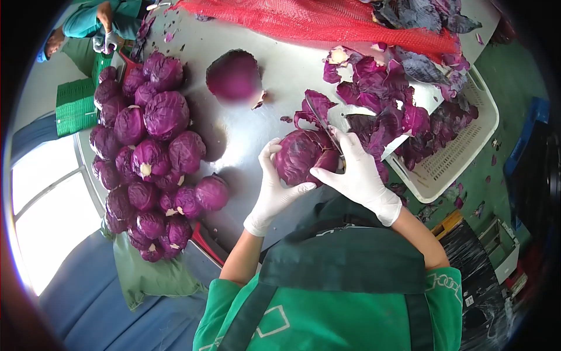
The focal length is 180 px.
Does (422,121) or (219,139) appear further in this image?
(219,139)

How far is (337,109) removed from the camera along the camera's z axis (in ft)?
1.140

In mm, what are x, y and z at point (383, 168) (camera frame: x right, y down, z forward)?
(216, -20, 355)

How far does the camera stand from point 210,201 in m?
0.433

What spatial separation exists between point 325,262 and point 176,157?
405 mm

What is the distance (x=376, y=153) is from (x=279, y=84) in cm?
25.8

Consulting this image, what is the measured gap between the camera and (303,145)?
0.294 m

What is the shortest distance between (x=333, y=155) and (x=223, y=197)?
310 mm

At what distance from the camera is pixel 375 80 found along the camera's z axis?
0.277 meters

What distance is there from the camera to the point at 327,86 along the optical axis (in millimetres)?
331

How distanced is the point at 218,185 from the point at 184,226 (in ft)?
0.823

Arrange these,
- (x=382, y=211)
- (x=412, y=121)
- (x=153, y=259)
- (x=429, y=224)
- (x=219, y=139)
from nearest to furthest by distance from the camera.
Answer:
(x=382, y=211), (x=412, y=121), (x=219, y=139), (x=153, y=259), (x=429, y=224)

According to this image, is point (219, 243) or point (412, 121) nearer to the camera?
point (412, 121)

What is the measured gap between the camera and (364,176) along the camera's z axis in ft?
0.852

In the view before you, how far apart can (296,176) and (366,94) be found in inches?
8.48

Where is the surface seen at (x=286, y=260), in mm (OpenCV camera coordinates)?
(1, 112, 226)

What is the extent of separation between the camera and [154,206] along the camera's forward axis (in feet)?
1.573

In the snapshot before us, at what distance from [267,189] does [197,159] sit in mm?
239

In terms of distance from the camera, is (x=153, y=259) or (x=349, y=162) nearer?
(x=349, y=162)

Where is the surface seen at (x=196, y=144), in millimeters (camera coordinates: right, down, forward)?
(-228, -83, 419)

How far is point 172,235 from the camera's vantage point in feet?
1.618

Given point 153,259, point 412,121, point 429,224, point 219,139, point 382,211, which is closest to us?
point 382,211

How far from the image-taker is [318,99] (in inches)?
13.65
